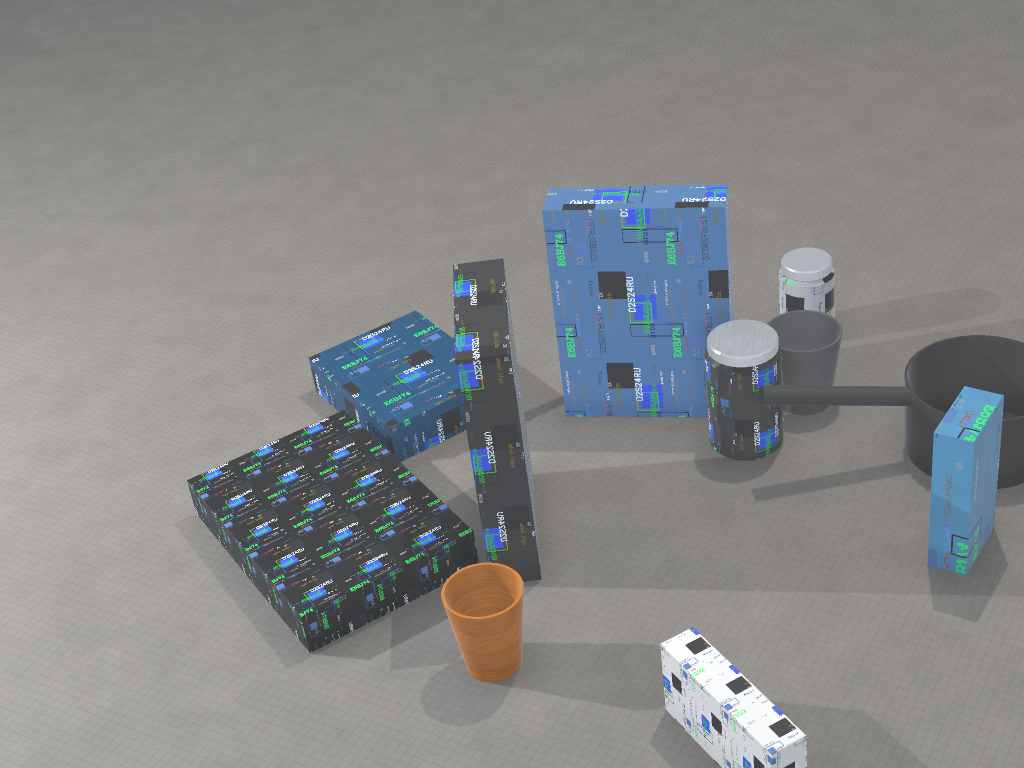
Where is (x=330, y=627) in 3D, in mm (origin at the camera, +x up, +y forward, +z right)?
(-255, 1637, -190)

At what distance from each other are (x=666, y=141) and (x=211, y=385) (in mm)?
881

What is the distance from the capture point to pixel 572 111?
2666mm

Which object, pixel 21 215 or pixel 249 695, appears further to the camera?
pixel 21 215

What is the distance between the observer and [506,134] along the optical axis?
2.62 meters

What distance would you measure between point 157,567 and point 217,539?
2.95 inches

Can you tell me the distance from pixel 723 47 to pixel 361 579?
1523mm

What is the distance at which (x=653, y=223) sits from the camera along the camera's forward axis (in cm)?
175.8

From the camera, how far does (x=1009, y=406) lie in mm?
1841

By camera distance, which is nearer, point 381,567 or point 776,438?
point 381,567

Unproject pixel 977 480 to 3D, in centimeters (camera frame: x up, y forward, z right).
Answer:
(-9.7, 156.7, 46.6)

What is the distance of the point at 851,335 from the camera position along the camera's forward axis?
2.01 metres

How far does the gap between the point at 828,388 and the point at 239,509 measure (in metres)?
0.67

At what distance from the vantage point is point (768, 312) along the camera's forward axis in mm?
2077

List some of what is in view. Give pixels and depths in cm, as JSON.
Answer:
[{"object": "jar", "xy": [737, 387], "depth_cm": 175.7}, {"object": "pot", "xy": [938, 389], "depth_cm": 184.3}]

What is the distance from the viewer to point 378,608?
1663 millimetres

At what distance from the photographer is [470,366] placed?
1532 mm
